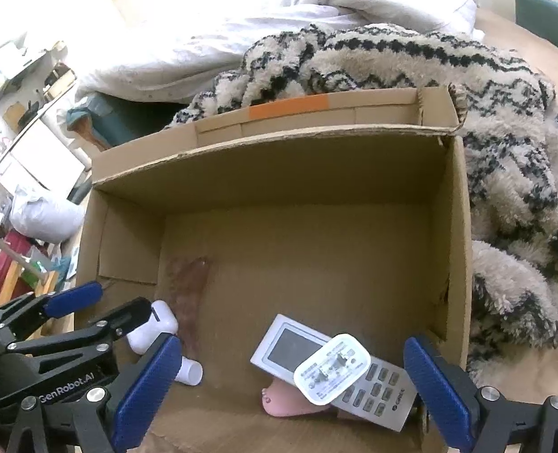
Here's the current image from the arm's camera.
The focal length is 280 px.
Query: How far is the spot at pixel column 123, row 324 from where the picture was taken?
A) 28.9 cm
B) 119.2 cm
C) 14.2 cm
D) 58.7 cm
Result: C) 14.2 cm
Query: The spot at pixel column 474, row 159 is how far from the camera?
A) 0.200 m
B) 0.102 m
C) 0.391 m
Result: A) 0.200 m
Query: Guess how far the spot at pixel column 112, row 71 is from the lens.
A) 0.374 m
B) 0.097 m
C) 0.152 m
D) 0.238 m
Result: A) 0.374 m
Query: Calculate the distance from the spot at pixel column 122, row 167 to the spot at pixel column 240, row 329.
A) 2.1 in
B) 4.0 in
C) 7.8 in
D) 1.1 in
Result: C) 7.8 in
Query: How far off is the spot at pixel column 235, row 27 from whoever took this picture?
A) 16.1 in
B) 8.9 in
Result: A) 16.1 in
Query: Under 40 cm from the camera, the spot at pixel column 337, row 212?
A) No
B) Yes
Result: B) Yes
